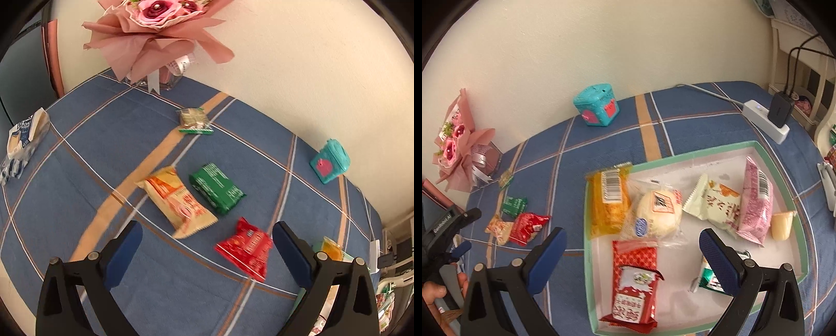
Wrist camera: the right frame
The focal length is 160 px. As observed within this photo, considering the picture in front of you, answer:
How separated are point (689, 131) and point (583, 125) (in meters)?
0.269

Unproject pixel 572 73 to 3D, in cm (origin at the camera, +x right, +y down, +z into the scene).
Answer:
(-16.1, -29.3, 33.2)

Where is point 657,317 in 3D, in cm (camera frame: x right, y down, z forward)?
(3.2, 16.7, 14.1)

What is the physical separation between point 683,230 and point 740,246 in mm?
83

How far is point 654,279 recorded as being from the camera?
0.142 meters

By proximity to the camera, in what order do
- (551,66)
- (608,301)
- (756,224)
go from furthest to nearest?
(551,66)
(608,301)
(756,224)

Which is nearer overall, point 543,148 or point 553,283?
point 553,283

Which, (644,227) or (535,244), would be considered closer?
(644,227)

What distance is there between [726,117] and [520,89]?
561 millimetres

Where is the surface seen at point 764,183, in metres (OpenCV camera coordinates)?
(0.163, 0.002, 0.146)

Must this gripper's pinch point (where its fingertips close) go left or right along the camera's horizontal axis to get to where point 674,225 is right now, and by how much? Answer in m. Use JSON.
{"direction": "right", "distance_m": 0.044}

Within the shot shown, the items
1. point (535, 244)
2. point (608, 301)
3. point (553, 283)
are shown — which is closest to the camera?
point (608, 301)

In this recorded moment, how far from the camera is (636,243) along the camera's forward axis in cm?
15.8

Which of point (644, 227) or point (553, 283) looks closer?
point (644, 227)

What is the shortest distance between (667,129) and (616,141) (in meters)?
0.104

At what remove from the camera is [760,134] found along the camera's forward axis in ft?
0.773

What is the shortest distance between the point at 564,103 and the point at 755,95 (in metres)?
0.563

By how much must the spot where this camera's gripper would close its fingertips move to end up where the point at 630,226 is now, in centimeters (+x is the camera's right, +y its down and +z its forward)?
(-0.3, 1.1, 3.4)

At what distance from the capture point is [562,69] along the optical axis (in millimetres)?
320

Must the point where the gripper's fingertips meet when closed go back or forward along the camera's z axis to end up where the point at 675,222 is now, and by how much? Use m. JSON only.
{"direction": "forward", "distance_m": 0.032}

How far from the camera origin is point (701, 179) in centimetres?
20.7

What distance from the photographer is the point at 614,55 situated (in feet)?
1.017

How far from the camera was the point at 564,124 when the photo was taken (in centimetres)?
42.9

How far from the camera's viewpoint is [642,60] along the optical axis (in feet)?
1.074

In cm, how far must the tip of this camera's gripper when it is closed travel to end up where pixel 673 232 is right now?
5.8

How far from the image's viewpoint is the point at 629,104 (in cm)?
38.7

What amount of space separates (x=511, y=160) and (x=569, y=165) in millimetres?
310
